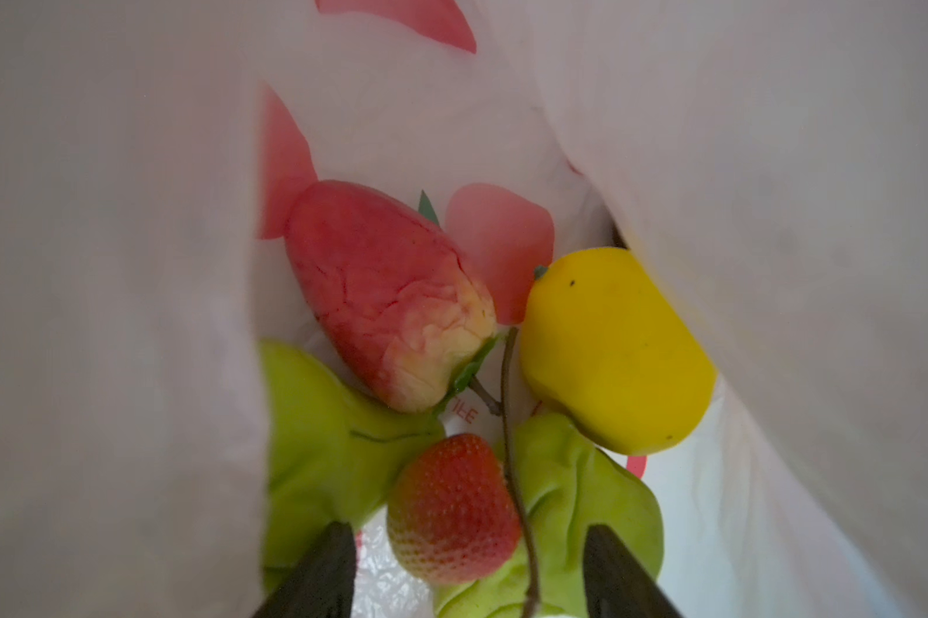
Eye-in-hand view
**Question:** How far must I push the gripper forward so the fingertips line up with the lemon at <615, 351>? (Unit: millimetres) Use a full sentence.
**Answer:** Only counting the approach direction, the lemon at <615, 351> is forward of the fingertip plane by 57 millimetres.

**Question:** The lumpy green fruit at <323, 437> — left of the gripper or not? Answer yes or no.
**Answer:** yes

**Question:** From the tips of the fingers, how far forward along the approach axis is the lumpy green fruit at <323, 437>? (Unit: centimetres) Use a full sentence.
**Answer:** To be level with the lumpy green fruit at <323, 437>, the gripper must still advance 2.0 centimetres.

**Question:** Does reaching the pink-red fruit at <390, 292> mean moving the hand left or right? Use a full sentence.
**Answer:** To reach the pink-red fruit at <390, 292>, the hand has to go left.

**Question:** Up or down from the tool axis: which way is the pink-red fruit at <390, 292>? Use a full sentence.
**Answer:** For pointing at the pink-red fruit at <390, 292>, the required vertical shift in the end effector's frame is up.

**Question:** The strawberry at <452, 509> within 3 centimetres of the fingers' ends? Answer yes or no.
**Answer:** yes

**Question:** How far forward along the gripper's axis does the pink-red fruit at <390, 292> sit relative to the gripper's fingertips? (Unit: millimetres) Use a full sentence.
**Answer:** The fingertips would come level with the pink-red fruit at <390, 292> after a forward move of 43 millimetres.

